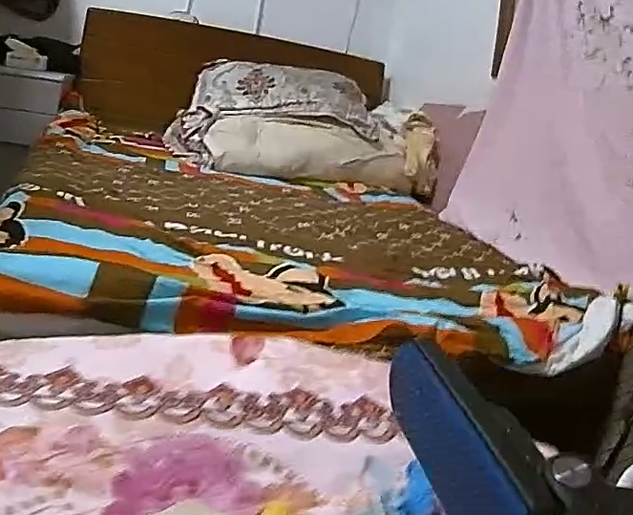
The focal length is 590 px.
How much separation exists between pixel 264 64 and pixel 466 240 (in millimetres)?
1161

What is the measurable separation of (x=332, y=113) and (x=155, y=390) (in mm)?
1987

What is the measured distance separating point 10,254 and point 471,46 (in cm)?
202.0

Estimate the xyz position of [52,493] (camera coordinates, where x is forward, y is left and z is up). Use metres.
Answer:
(0.240, 0.114, -0.115)

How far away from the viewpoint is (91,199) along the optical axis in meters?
1.19

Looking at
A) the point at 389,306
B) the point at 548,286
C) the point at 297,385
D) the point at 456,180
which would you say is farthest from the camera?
the point at 456,180

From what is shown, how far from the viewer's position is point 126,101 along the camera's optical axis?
2.37 meters

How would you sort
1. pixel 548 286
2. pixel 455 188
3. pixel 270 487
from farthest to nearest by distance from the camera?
pixel 455 188, pixel 548 286, pixel 270 487

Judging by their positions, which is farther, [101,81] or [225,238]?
[101,81]

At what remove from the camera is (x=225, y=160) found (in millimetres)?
1999

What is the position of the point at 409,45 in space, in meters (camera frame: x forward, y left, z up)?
(2.645, -0.479, 0.966)

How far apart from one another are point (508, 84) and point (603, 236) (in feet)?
2.23

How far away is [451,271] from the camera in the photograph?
4.330 feet

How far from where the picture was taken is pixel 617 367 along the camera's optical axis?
38.14 inches

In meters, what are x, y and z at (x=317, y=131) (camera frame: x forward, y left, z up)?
(2.178, -0.011, 0.466)

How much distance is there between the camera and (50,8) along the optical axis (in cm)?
220.4

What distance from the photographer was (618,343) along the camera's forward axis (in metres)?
0.96

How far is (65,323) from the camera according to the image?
1.990 ft

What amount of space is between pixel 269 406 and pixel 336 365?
7.9 centimetres

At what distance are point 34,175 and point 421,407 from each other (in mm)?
1349

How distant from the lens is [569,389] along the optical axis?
932 millimetres

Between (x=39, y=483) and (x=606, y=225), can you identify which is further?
(x=606, y=225)

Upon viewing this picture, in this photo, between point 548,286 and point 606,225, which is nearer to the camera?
point 548,286
